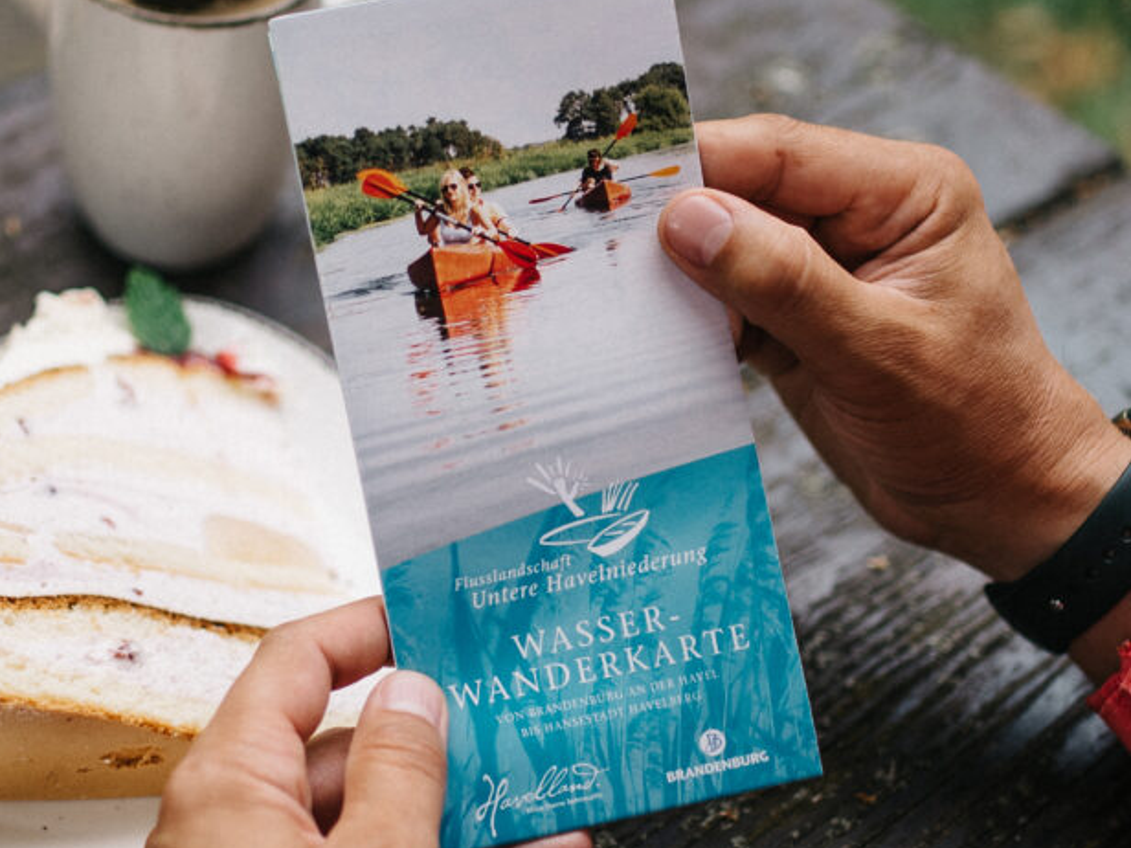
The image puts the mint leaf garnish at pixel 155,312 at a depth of 18.7 inches.
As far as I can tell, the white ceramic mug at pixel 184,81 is 18.4 inches from the camera.
